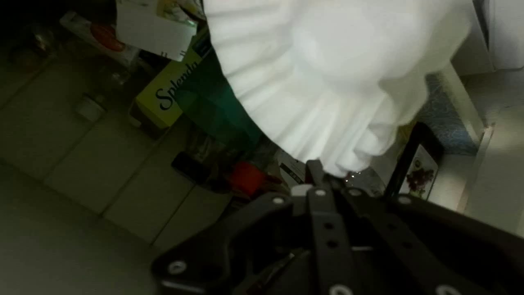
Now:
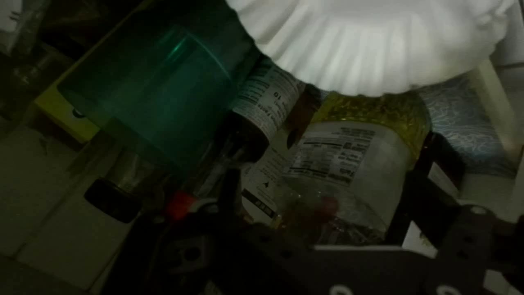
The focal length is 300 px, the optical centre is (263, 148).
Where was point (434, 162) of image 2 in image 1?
[419, 144]
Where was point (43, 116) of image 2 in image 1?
[137, 108]
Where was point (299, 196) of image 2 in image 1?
hidden
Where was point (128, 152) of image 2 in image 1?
[201, 134]
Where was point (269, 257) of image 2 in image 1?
on the gripper
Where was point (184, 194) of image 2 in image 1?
[245, 162]
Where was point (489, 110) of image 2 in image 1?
[457, 107]
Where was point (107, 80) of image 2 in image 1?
[212, 85]
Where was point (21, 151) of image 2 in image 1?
[108, 134]
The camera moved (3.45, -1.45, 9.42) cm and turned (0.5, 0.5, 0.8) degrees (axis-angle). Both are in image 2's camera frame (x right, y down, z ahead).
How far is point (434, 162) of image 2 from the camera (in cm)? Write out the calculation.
Same point in image 1: (419, 144)
Lens distortion: small
Corrected for the turn = (419, 144) rotated by (-0.5, -0.5, -0.8) degrees = (416, 144)
Shift in x = 416 - 434 = -18 px
Pixels from centre = 416 - 263 = 153 px
Depth = (focal length × move right - pixels from centre × move ahead) / shift = (300 × 3.45 - 153 × 9.42) / (-18) = (1035 - 1441.26) / (-18) = -406.26 / (-18) = 22.6 cm
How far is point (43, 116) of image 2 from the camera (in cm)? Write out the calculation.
Same point in image 1: (137, 108)
Lens distortion: small
Corrected for the turn = (137, 108) rotated by (-0.5, -0.5, -0.8) degrees = (134, 112)
Shift in x = 134 - 43 = 91 px
Pixels from centre = 134 - 263 = -129 px
Depth = (focal length × move right - pixels from centre × move ahead) / shift = (300 × 3.45 - (-129) × 9.42) / 91 = (1035 - (-1215.18)) / 91 = 2250.18 / 91 = 24.7 cm
